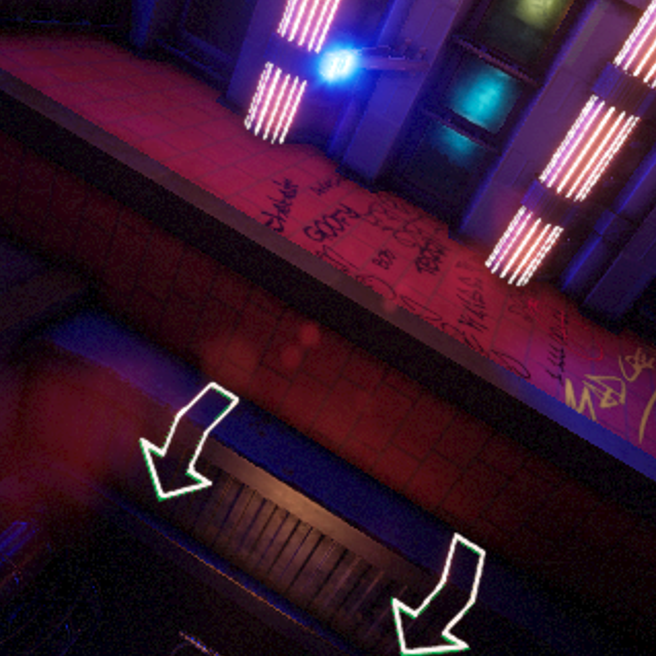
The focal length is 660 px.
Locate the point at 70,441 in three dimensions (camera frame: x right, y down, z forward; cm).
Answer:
(-365, 161, 962)

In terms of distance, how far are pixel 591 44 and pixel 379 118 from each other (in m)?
3.35

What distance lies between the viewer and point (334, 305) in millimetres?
7793

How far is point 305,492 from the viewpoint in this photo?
27.0 ft

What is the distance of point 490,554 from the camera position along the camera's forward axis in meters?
8.65

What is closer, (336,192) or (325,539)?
(325,539)

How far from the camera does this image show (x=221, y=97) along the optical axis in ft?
38.0

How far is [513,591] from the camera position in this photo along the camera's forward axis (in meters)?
8.31

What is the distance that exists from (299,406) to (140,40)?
731 centimetres

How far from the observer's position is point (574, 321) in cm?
1036

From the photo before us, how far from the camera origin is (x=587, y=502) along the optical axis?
25.9 feet

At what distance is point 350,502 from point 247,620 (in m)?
3.87

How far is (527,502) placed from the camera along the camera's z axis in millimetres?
8202

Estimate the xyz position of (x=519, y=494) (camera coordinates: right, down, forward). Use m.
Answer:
(2.42, 2.09, 8.20)

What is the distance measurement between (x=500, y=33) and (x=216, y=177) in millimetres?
5071

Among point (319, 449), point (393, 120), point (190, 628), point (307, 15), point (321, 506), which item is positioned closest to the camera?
point (321, 506)

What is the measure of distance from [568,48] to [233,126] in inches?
210

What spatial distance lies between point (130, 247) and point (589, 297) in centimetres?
718

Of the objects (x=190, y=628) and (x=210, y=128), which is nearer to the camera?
(x=210, y=128)

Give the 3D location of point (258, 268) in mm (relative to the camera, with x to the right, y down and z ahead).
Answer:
(-823, -723, 7959)

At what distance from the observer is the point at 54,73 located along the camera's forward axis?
380 inches

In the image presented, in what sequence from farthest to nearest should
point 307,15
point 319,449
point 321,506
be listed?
point 307,15 > point 319,449 > point 321,506

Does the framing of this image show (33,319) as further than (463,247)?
No
